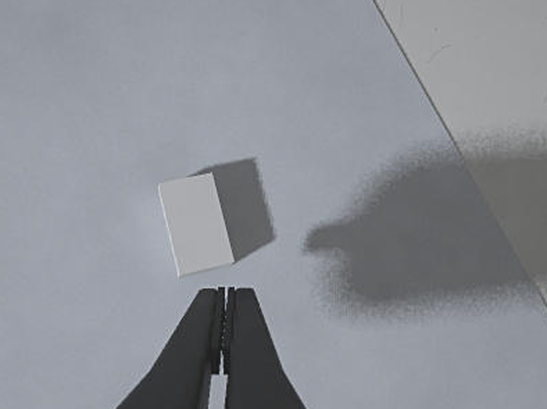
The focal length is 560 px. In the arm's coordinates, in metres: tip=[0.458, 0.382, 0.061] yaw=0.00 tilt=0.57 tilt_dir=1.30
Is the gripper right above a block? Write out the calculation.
Block: at (195, 225)
Spot straight below the gripper: (217, 303)
Gap right in the picture ≈ -0.008 m
Gap up in the picture ≈ 0.025 m
Picture right, in the arm's axes = (cos(yaw), sin(yaw)) = (cos(0.00), sin(0.00)) = (1.000, 0.000)
Picture up, in the arm's axes = (-sin(yaw), cos(yaw)) = (0.000, 1.000)
Move = gap right × picture right + gap up × picture up = -0.008 × (1.000, 0.000) + 0.025 × (0.000, 1.000) = (-0.008, 0.025) m
Target = tip + move = (0.458, 0.382) + (-0.008, 0.025) = (0.450, 0.407) m
Distance to move = √((-0.008)² + 0.025²) = 0.026 m
Lined up (within 0.02 m)? 0.026 ≥ 0.02, so no
